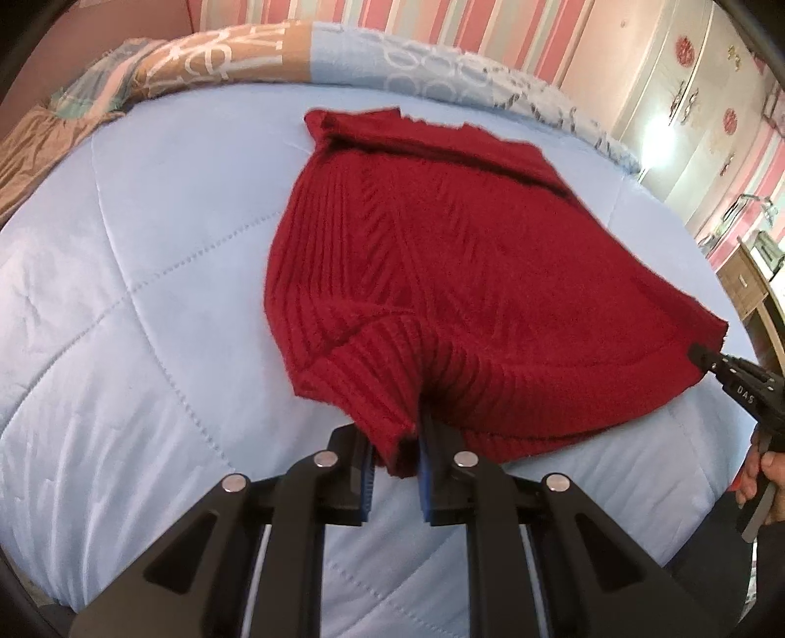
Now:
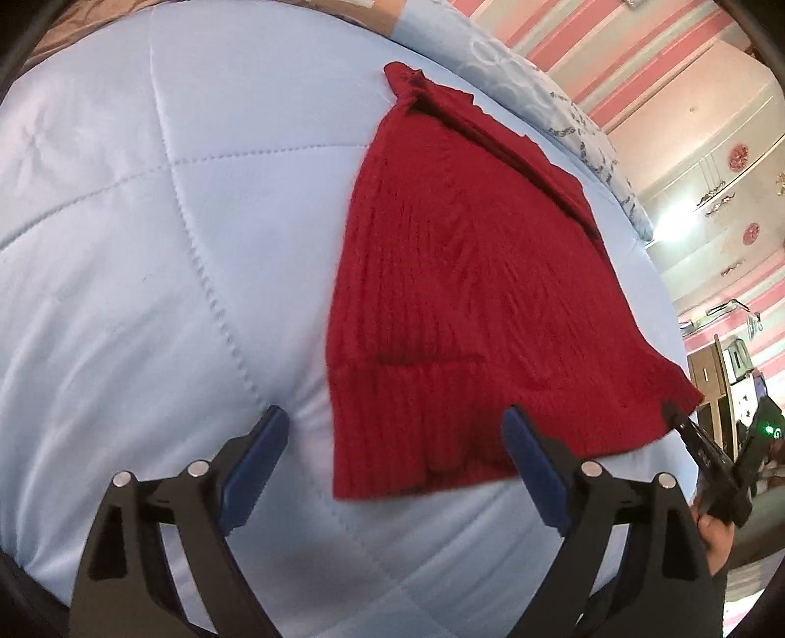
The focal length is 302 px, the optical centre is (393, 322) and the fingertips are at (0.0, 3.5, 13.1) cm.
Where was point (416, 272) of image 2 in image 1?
[329, 306]
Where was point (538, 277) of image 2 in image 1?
[488, 263]
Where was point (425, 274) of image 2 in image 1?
[339, 304]
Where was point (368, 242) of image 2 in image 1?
[281, 296]
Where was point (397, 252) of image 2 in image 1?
[307, 297]
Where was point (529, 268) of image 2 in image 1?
[474, 258]
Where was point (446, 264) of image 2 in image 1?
[365, 290]
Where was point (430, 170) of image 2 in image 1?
[346, 206]
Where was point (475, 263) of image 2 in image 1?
[400, 277]
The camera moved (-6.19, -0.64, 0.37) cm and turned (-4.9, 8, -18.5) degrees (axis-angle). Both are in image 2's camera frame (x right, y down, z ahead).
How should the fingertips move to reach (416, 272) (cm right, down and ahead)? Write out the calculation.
Match in image 1: (329, 306)
Lens distortion: small
Corrected for the turn = (329, 306) rotated by (4.9, -8, 18.5) degrees = (296, 252)
Parallax in x = 296 - 416 = -120 px
Pixels from centre = 296 - 393 = -97 px
Depth = (focal length × move right - pixels from centre × move ahead) / parallax = (302 × (-6.19) - (-97) × 0.37) / (-120) = (-1869.38 - (-35.89)) / (-120) = -1833.49 / (-120) = 15.3 cm
Right of the camera = (x - centre x) × depth / focal length = (416 - 393) × 15.3 / 302 = 1.2 cm
Down from the camera = (y - centre y) × depth / focal length = (272 - 322) × 15.3 / 302 = -2.5 cm
From the fingertips = (right, down, depth) - fingertips = (1.2, -2.5, 15.3) - (0.0, 3.5, 13.1) = (1.2, -6.0, 2.2) cm
Between the fingers? no
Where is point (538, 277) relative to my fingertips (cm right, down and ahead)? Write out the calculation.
Match in image 1: (488, 263)
Lens distortion: too large to triangulate
Depth ≈ 22.6 cm
Right of the camera ≈ 12.0 cm
Down from the camera ≈ -3.7 cm
From the fingertips = (right, down, depth) - fingertips = (12.0, -3.7, 22.6) - (0.0, 3.5, 13.1) = (12.0, -7.2, 9.5) cm
Between the fingers? no
